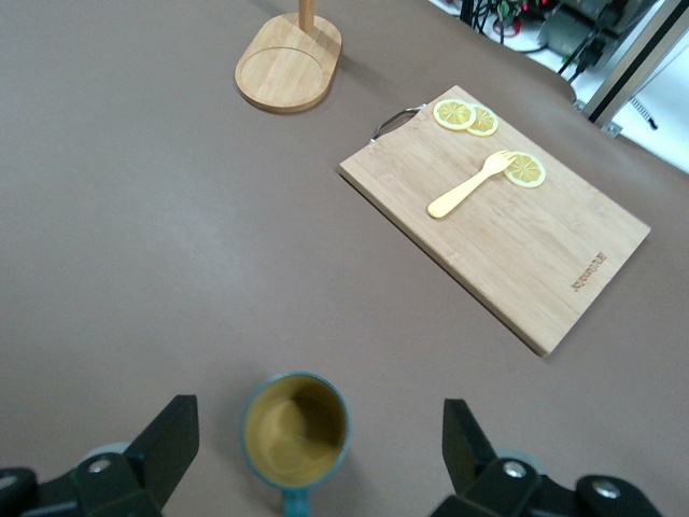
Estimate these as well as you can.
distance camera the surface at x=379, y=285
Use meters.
It's roughly 0.472 m from the lens.
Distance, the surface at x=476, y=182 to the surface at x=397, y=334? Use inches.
About 8.7 in, straight-line.
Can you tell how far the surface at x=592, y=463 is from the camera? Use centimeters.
Roughly 40.4 cm.
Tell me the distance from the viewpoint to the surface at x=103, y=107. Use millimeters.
561 mm.
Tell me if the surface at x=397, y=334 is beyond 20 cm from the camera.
Yes
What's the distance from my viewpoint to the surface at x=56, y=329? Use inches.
It's roughly 16.5 in from the lens.
